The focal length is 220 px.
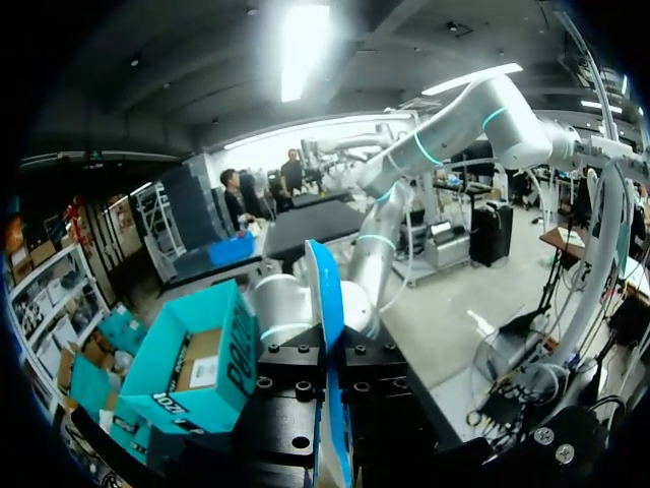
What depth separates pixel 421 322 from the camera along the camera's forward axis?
138.8cm

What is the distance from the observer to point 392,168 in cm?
48.4

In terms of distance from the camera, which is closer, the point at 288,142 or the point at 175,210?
the point at 175,210

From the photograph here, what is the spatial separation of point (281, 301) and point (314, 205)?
6.802 ft

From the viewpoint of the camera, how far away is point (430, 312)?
145.3 cm

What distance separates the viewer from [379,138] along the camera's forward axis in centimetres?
113.0

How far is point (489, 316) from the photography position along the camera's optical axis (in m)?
1.199

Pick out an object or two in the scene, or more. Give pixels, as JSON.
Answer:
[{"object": "insole", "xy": [327, 306]}]

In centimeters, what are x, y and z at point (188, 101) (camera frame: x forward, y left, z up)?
(243.7, 250.4, 260.7)

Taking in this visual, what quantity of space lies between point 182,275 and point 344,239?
116.9 centimetres

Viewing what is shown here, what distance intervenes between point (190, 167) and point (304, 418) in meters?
1.874

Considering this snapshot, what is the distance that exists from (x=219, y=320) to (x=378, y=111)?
5.256 meters

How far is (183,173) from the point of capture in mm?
1364

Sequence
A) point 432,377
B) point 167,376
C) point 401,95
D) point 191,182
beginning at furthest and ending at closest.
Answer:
1. point 401,95
2. point 191,182
3. point 432,377
4. point 167,376

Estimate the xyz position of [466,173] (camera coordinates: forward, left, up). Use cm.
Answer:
(165.8, -129.0, 73.1)

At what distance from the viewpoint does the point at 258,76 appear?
8.270 ft

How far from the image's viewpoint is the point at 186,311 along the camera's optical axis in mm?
577

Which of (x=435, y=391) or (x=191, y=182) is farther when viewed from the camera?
(x=191, y=182)
